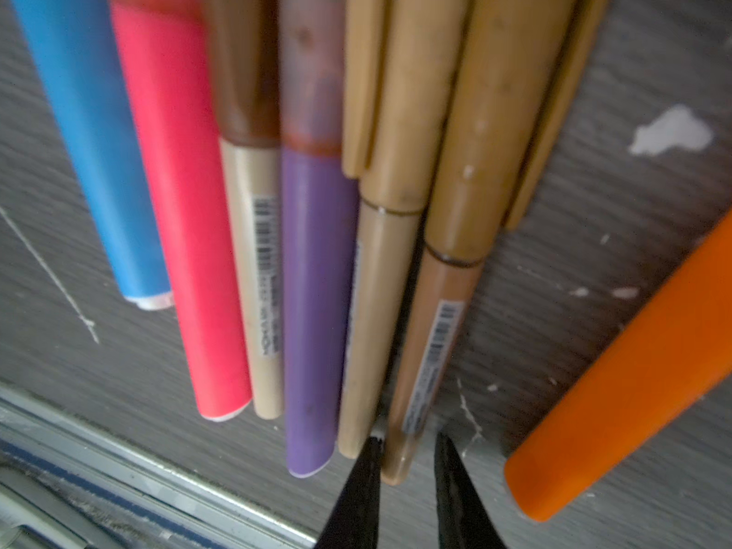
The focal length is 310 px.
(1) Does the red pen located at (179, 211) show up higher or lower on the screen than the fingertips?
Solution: Higher.
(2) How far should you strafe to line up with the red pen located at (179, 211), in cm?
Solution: Left by 5 cm.
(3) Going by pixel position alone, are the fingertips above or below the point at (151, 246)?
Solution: Below.
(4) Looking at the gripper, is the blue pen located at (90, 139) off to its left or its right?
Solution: Left.
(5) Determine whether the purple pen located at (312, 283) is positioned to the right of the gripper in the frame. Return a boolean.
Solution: False
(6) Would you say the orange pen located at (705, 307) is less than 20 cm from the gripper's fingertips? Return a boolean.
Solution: True
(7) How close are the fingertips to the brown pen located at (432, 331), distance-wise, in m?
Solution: Approximately 0.05 m.
